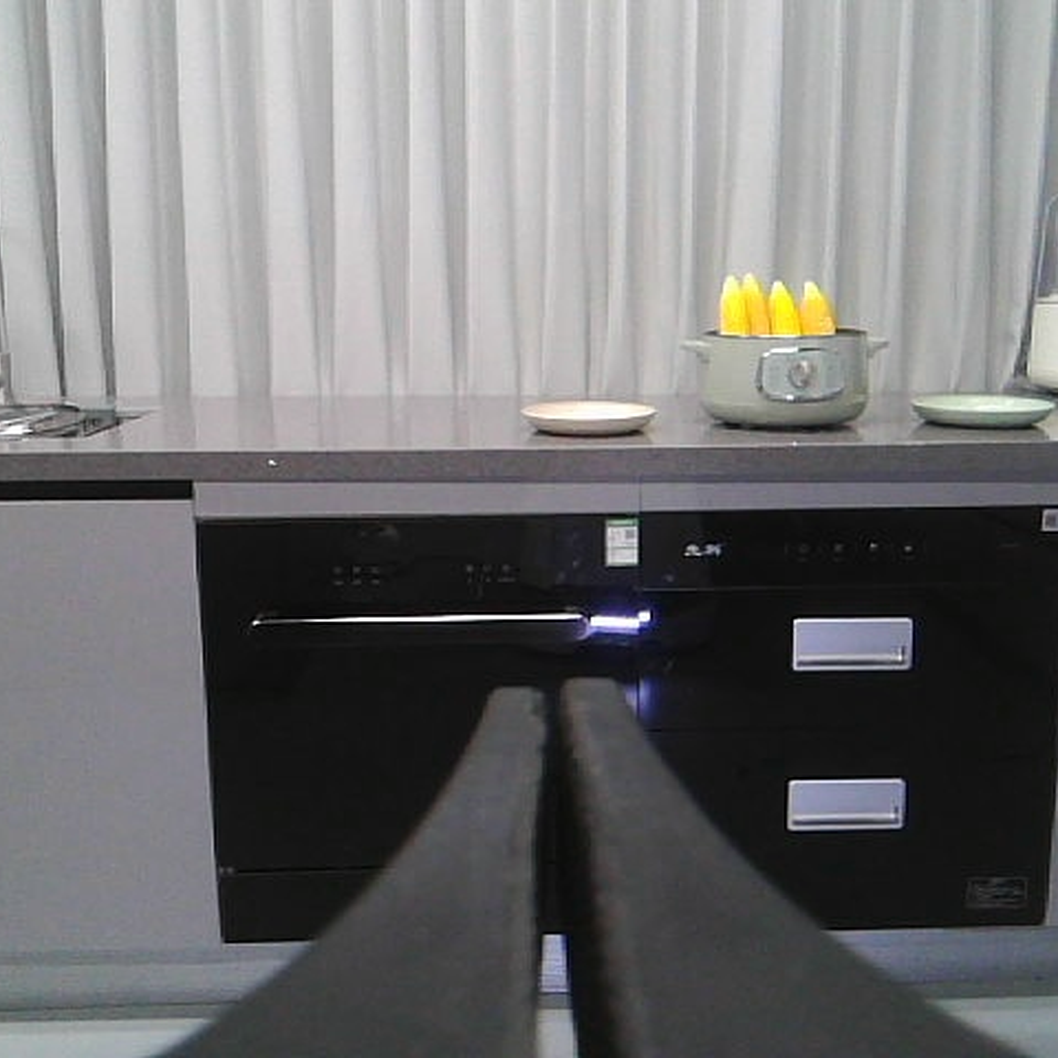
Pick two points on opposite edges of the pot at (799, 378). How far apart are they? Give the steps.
Actual size ≈ 23.5 cm
Endpoints: (700, 381), (866, 376)
Apparent size = √((866 - 700)² + (381 - 376)²) = 166 px
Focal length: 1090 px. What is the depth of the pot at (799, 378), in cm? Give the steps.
Depth = focal length · actual size / apparent size = 1090 · 23.5 / 166 = 154.3 cm
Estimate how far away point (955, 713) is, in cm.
147.1
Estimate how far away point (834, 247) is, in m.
2.034
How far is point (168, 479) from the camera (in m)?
1.372
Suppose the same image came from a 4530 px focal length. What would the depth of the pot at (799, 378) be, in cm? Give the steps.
Depth = focal length · actual size / apparent size = 4530 · 23.5 / 166 = 641.3 cm
